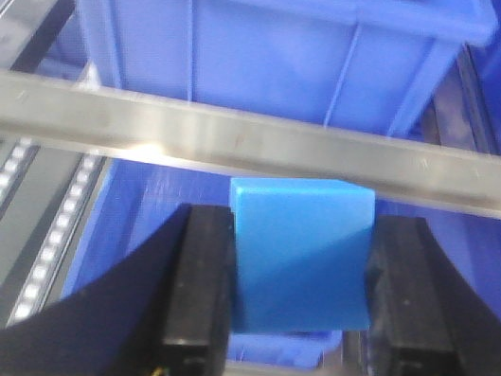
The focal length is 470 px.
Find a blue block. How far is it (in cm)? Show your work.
Position in the image: (302, 255)
Edge pixels: (302, 179), (302, 331)
Span in pixels = 331 - 179 = 152 px
Real span: about 3.8 cm
Depth = focal length * real span / span in pixels = 470 * 3.8 / 152 = 11.8 cm
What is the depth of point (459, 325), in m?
0.079
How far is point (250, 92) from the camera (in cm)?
45.8
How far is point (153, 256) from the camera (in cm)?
9.1
